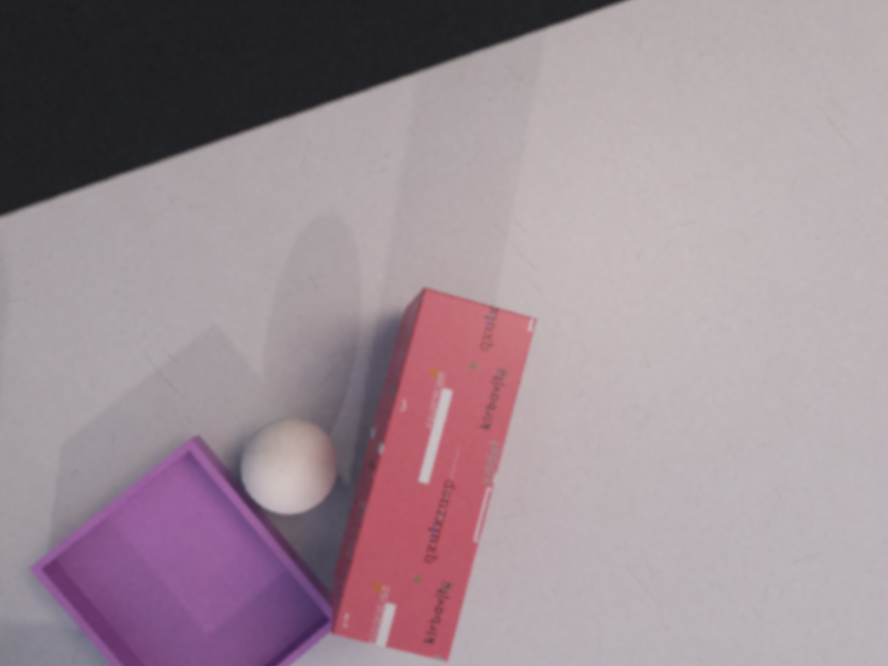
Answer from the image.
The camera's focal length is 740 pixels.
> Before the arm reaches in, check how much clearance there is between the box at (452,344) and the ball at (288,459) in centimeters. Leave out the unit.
1.1
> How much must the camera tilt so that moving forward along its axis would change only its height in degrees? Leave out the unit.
9
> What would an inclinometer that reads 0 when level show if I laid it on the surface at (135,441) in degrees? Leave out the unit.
0
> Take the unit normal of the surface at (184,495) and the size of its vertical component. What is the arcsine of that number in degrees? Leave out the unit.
90
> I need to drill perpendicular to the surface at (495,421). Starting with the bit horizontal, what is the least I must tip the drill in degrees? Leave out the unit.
90
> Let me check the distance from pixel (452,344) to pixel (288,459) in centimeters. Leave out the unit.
9.1
